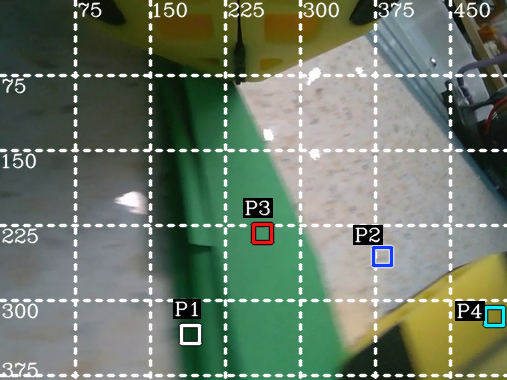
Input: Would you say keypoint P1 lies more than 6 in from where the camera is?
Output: no
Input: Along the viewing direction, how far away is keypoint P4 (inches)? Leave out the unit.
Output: 3.7
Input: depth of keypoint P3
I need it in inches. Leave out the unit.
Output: 3.4
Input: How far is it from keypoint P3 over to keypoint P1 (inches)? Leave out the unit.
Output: 1.2
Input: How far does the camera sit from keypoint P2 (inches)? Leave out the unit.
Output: 5.4
